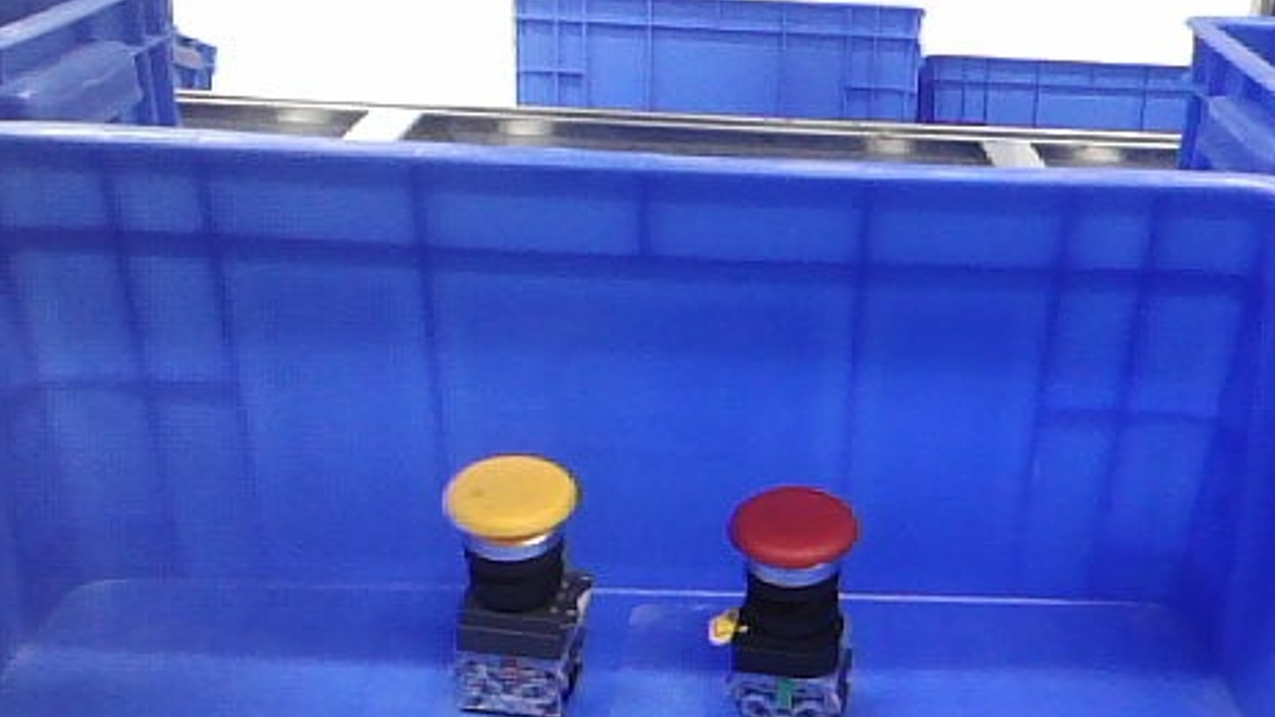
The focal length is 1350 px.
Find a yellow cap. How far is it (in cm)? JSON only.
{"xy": [506, 498], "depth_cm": 39.9}
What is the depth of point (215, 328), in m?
0.437
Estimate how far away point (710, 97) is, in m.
1.484
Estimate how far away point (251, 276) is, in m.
0.429
